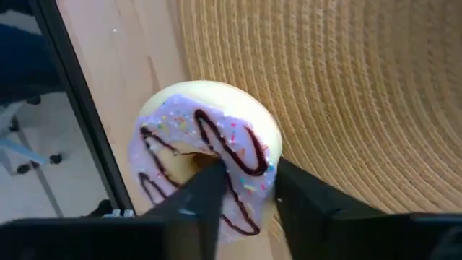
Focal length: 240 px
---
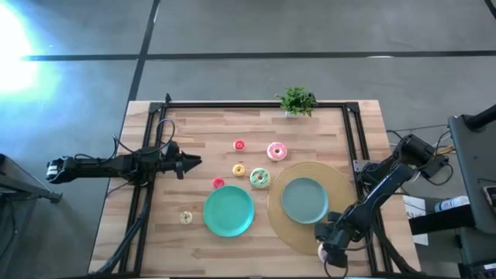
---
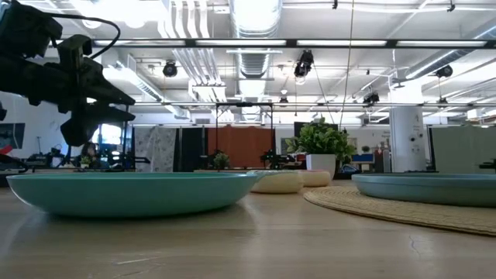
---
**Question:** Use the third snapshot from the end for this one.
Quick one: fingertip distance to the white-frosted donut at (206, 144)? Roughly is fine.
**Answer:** approximately 30 mm

